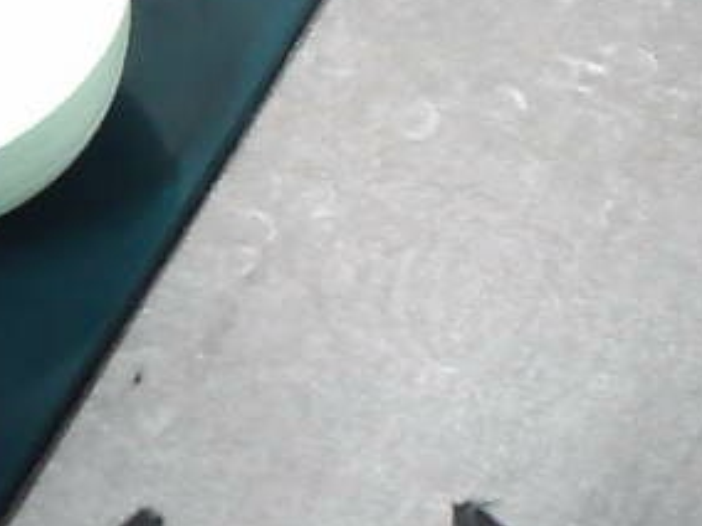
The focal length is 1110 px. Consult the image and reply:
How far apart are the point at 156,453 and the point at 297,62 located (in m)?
0.137

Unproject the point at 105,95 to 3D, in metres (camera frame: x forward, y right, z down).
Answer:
(0.292, -0.065, -0.044)

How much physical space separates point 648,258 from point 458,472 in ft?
0.279

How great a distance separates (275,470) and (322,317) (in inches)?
1.81

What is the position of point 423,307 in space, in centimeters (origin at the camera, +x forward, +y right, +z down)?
(30.8, 2.0, 1.2)

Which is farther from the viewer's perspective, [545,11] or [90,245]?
[545,11]

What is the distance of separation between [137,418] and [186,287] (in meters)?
0.041

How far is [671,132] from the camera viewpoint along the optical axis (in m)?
0.339

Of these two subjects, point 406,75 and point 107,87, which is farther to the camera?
point 406,75

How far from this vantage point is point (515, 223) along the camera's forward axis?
322mm

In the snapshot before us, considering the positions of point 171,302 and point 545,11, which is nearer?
point 171,302

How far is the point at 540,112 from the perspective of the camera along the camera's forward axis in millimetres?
344

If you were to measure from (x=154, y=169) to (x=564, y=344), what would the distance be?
0.128m

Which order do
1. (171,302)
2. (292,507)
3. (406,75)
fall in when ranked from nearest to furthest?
(292,507) < (171,302) < (406,75)

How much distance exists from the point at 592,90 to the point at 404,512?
14.9 centimetres

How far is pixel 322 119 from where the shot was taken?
1.126 feet

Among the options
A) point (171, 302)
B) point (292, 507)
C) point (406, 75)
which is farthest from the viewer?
point (406, 75)

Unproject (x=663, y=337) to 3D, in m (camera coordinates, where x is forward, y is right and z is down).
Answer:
(0.302, 0.083, 0.020)

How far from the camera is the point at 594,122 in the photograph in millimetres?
342

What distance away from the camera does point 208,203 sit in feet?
1.071

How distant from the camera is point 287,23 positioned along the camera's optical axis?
0.355 meters

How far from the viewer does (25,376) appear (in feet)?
0.954

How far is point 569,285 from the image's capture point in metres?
0.311
